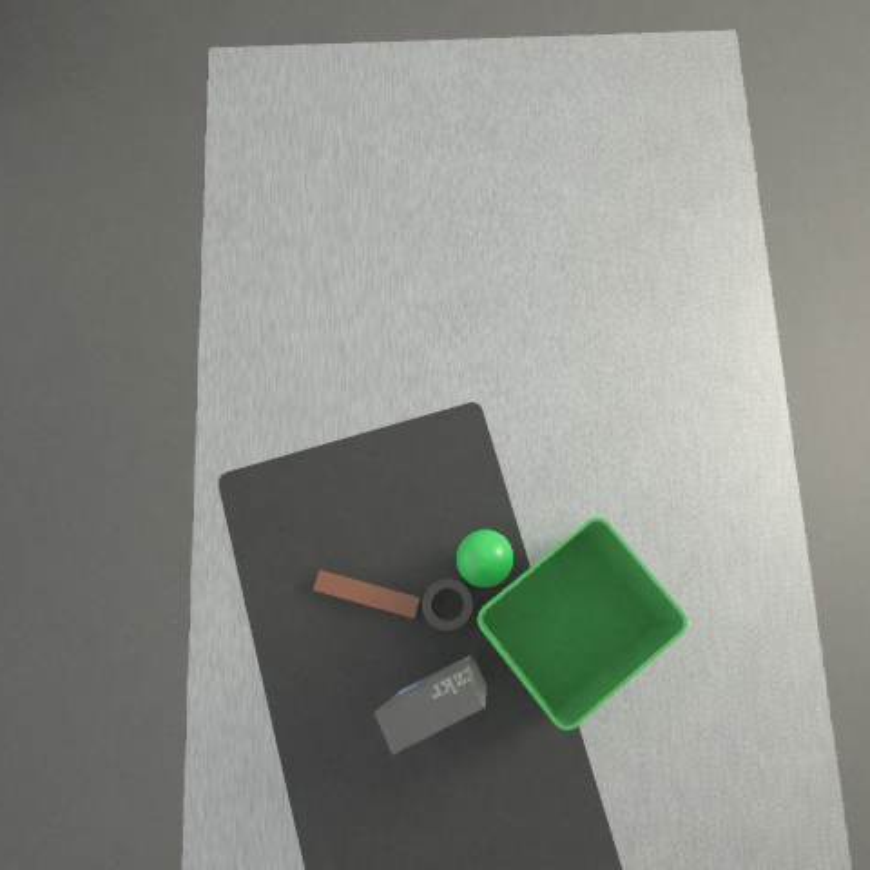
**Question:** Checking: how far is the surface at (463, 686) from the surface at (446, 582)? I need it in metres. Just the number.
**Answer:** 0.187

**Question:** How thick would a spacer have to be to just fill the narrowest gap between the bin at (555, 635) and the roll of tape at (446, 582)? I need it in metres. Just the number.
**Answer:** 0.009

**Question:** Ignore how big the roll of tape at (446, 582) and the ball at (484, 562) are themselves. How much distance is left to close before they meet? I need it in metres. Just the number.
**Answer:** 0.006

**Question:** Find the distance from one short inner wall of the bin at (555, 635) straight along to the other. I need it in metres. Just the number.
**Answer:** 0.139

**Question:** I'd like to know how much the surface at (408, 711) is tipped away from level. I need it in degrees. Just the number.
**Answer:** 1

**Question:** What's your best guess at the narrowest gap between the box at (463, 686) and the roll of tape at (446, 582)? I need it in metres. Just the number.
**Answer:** 0.030

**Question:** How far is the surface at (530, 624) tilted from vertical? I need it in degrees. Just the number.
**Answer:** 90

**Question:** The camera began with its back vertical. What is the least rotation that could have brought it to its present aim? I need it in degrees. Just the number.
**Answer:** 77

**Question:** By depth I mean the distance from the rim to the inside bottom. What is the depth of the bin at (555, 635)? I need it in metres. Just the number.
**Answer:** 0.124

